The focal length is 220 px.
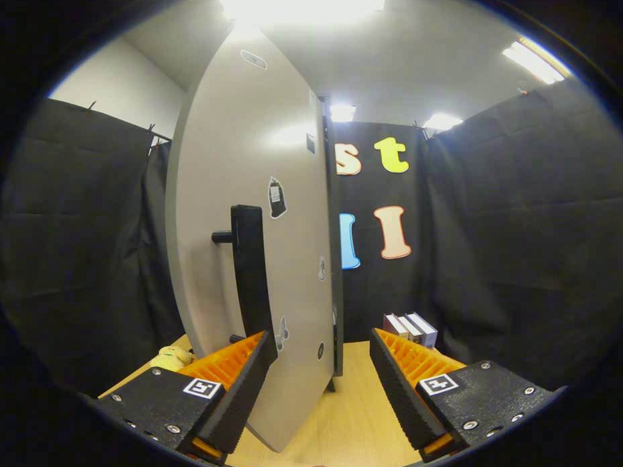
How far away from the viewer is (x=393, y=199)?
1.17 metres

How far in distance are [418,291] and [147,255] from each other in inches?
59.43

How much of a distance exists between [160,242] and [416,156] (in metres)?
1.60

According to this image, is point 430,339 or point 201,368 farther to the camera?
point 430,339

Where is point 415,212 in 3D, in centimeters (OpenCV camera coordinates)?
(59.5, -14.4, 115.8)

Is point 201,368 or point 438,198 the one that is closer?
point 201,368

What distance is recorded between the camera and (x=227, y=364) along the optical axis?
9.5 centimetres

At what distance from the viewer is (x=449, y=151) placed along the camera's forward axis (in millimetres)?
1008

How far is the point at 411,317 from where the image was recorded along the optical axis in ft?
1.97

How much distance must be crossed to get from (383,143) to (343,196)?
0.50m

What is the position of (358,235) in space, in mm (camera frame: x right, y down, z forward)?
(246, 13, 1147)

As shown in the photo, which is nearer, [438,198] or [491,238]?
[491,238]

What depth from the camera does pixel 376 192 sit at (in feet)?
3.85

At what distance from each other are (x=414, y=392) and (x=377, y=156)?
1.34 m

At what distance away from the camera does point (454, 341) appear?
856 millimetres

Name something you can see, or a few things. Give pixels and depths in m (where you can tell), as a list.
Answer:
- grey cabinet door (236,158)
- wooden table (350,420)
- yellow soft toy (173,357): 0.547 m

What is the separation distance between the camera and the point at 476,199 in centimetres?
84.6

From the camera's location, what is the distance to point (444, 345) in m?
0.89
